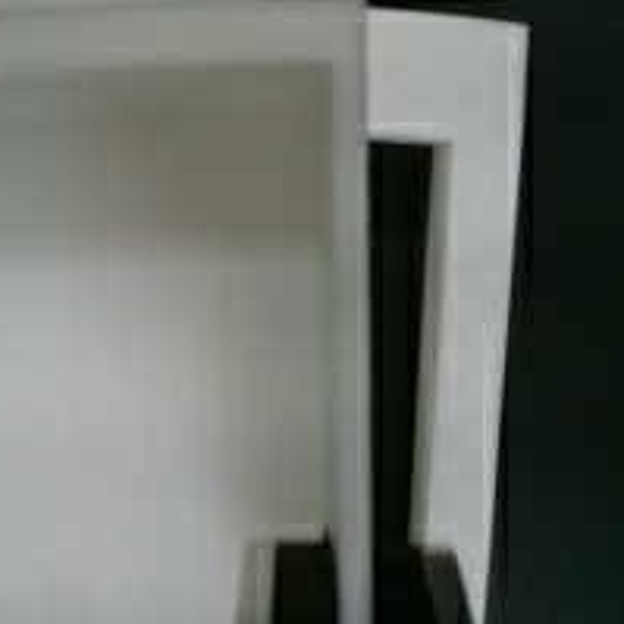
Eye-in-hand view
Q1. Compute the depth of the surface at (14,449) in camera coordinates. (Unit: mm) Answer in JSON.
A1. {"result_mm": 137}

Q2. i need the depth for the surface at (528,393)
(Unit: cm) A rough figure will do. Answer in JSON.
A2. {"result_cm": 18}

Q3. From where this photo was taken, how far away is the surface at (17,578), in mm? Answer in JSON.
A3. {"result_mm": 140}

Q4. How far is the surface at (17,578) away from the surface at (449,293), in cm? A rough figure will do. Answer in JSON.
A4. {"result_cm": 13}

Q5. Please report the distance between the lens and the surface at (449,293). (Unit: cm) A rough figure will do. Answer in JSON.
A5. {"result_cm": 15}

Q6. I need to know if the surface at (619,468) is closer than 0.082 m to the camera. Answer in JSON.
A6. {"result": false}

